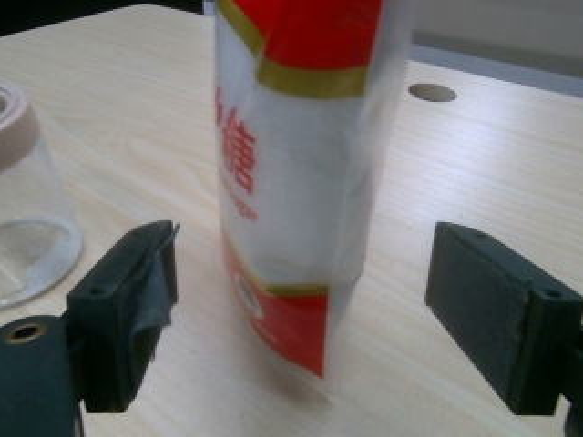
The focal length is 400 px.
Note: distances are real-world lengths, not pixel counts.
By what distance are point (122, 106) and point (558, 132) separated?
407 mm

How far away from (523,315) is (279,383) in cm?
12.7

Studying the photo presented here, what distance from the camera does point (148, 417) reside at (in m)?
0.16

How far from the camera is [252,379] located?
0.579ft

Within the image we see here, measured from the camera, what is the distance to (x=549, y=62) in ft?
4.70

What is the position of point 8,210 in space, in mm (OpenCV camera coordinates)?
(-131, -4, 174)

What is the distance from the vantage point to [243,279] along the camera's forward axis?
155 mm

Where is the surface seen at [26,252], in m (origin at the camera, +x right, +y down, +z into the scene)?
(-0.133, 0.017, 0.189)

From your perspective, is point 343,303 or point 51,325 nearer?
point 51,325

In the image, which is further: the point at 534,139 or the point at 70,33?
the point at 70,33

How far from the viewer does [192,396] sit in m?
0.17

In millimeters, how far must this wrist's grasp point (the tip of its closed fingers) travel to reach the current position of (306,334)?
54

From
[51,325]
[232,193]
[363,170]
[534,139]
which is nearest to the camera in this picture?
[51,325]

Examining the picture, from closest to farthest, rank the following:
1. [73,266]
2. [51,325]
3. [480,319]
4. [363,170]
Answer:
[51,325], [480,319], [363,170], [73,266]

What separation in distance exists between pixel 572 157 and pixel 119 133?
0.38 m

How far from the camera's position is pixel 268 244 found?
129 millimetres

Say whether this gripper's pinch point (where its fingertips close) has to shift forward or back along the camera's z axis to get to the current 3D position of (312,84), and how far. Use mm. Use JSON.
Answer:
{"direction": "back", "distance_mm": 22}

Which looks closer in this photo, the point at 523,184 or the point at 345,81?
the point at 345,81

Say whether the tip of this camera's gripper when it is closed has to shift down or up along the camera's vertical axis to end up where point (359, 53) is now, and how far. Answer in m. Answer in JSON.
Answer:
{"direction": "up", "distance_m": 0.041}

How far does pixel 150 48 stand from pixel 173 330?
0.45m

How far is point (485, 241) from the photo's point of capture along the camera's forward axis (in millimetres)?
89

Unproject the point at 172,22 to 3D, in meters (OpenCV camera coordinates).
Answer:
(-0.188, -0.309, 0.610)

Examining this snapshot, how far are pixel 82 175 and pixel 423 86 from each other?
35.1 centimetres

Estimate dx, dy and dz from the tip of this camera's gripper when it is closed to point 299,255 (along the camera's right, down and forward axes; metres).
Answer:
(0.001, 0.005, 0.014)

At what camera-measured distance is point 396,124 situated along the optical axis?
366 millimetres

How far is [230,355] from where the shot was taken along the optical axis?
0.18m

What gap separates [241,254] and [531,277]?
3.70 inches
